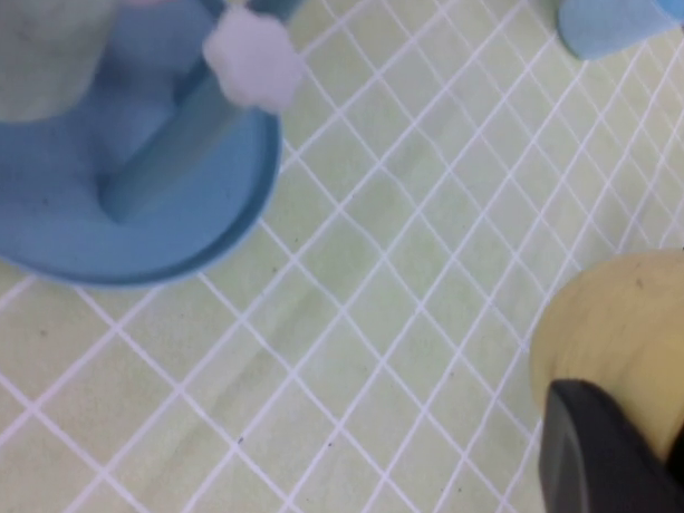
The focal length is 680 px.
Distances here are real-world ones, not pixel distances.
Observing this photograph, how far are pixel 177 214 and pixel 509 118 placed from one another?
308mm

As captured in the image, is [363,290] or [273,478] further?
[363,290]

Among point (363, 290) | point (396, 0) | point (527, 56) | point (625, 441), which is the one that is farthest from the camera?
point (527, 56)

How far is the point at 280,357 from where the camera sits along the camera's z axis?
363mm

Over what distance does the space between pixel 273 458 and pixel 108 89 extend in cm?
20.5

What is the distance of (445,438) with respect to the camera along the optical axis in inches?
16.36

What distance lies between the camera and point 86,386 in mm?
302

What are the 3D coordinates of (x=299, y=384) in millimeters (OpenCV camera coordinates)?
(-23, 69, 365)

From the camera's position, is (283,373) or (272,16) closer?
(272,16)

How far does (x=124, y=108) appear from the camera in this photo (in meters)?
0.35

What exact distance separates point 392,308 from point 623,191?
31.7 cm

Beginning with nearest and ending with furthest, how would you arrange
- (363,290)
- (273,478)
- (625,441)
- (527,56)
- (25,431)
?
(625,441) → (25,431) → (273,478) → (363,290) → (527,56)

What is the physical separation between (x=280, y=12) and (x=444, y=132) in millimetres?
226

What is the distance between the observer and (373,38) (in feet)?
1.57

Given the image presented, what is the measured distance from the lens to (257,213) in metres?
0.37

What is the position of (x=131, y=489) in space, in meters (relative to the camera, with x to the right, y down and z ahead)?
(-0.092, 0.102, 0.301)

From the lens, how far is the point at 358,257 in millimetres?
414

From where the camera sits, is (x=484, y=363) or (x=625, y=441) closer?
(x=625, y=441)

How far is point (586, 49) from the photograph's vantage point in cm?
60.8

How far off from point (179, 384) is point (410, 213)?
0.646 feet

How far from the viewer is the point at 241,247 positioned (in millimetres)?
368

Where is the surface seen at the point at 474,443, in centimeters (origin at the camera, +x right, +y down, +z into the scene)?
(8.4, 11.8, 42.8)

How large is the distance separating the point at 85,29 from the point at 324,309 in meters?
0.21
